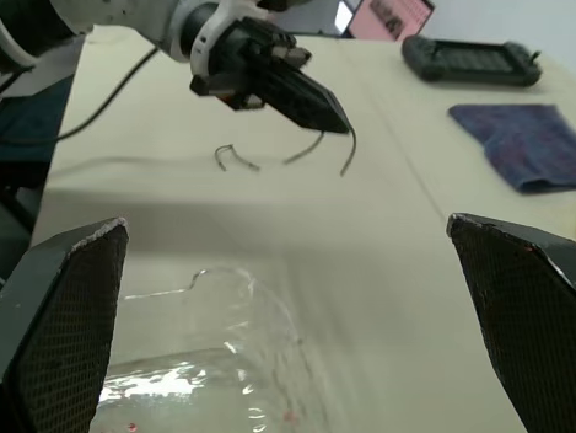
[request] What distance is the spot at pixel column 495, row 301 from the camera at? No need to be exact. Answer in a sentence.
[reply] Its depth is about 3 inches.
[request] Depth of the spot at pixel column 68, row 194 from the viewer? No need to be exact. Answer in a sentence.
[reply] The spot at pixel column 68, row 194 sits about 17 inches away.
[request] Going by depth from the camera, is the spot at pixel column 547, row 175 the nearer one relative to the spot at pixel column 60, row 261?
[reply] No
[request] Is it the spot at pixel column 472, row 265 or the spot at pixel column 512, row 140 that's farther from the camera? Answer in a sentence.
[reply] It would be the spot at pixel column 512, row 140.
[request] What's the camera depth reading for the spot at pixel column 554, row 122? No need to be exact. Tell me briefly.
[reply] Roughly 26 inches from the viewpoint.
